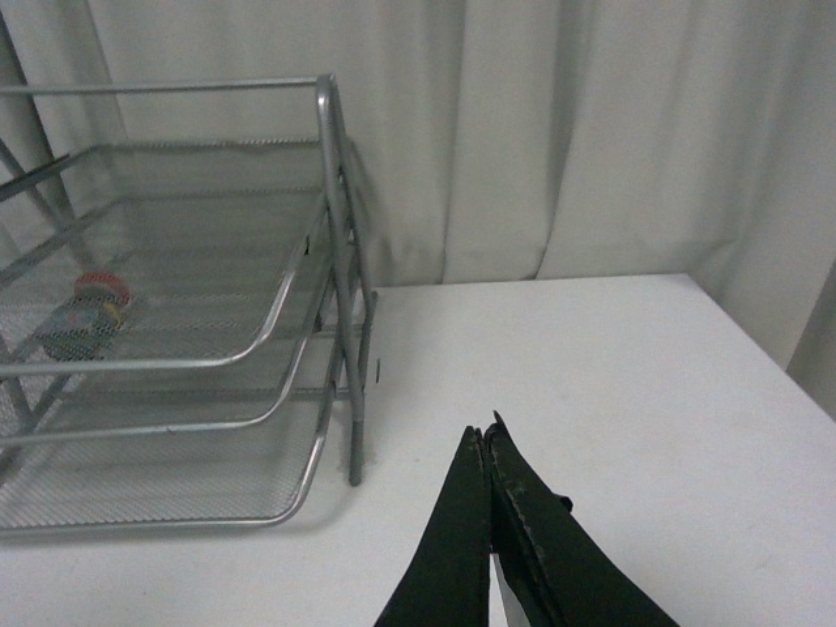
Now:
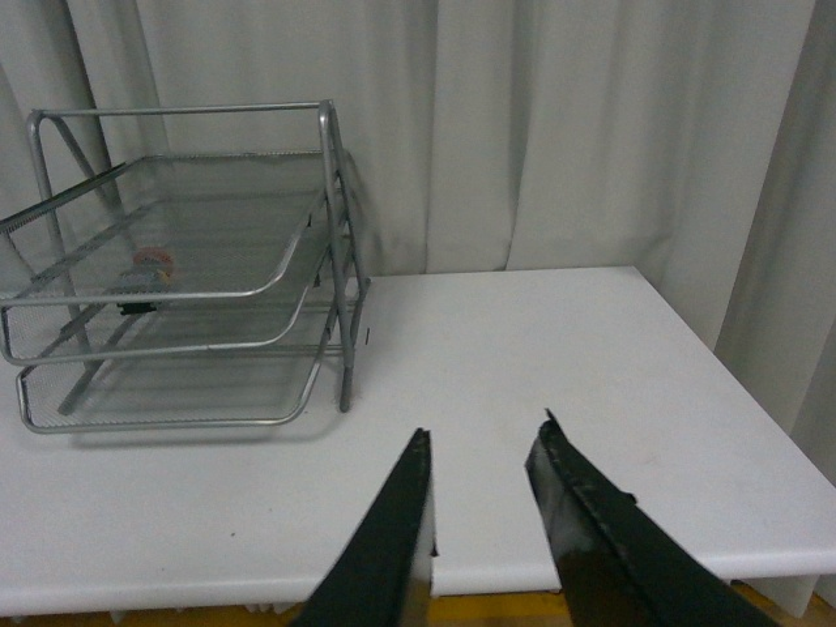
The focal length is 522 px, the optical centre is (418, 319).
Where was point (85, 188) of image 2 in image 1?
[12, 190]
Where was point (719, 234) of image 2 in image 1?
[803, 242]
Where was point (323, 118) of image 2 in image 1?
[322, 100]
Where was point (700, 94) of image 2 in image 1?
[792, 68]
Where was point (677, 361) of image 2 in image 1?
[766, 406]
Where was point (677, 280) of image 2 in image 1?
[742, 293]
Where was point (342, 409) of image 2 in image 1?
[353, 482]
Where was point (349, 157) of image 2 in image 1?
[353, 147]
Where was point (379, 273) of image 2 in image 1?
[388, 284]
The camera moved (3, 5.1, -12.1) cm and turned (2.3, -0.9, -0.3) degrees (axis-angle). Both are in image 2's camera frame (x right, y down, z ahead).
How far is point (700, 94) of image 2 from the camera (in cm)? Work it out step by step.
Match in image 1: (792, 68)
Lens distortion: small
Corrected for the turn = (792, 68) rotated by (-2.3, 0.9, 0.3) degrees = (799, 93)
Disparity in x = 799 − 700 = 99 px
Pixels from centre = 799 − 418 = 381 px
Depth = (focal length × move right − pixels from centre × move ahead) ÷ disparity = (522 × 3 − 381 × (-12.1)) ÷ 99 = (1566 − (-4610.1)) ÷ 99 = 6176.1 ÷ 99 = 62.4 cm
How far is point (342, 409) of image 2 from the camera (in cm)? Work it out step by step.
Match in image 1: (353, 482)
Lens distortion: small
Corrected for the turn = (353, 482) rotated by (-2.3, 0.9, 0.3) degrees = (360, 505)
Disparity in y = 505 − 409 = 96 px
Pixels from centre = 505 − 319 = 186 px
Depth = (focal length × move down − pixels from centre × move ahead) ÷ disparity = (522 × 5.1 − 186 × (-12.1)) ÷ 96 = (2662.2 − (-2250.6)) ÷ 96 = 4912.8 ÷ 96 = 51.2 cm
